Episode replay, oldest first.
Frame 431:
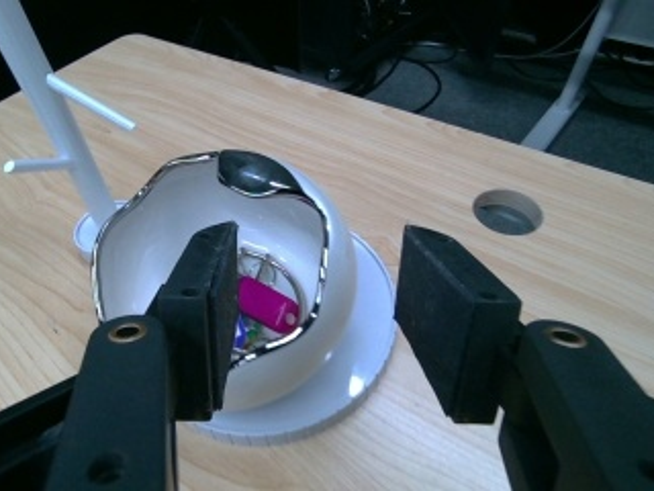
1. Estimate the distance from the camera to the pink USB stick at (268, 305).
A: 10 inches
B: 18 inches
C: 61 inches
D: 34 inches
A
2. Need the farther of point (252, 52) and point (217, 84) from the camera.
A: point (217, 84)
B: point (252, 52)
B
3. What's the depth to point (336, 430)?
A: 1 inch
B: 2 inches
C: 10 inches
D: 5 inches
C
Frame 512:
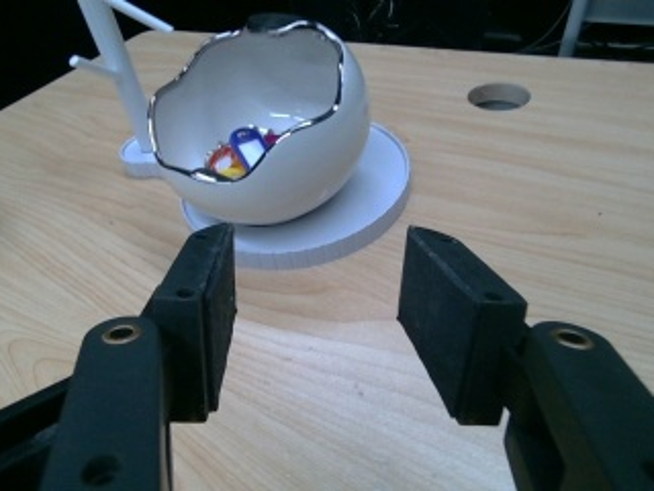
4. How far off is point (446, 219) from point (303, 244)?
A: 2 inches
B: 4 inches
B
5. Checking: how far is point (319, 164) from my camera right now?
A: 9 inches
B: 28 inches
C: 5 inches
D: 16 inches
A
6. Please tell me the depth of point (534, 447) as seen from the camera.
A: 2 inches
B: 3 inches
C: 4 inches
B
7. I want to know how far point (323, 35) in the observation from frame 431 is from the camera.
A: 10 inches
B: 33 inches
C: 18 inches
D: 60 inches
D
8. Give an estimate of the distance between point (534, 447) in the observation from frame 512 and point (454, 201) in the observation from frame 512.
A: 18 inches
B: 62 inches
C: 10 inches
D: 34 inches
C
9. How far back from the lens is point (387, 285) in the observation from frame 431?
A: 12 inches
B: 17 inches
A
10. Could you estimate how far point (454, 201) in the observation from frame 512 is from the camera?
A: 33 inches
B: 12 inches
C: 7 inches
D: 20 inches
B
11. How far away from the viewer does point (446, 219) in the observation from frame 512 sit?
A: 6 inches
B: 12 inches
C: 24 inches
B
